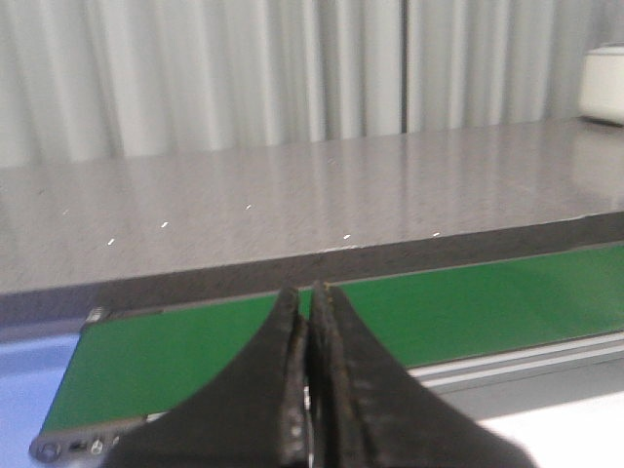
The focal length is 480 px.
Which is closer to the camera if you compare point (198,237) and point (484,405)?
point (484,405)
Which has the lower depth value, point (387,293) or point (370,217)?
point (387,293)
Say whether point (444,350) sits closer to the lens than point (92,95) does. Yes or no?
yes
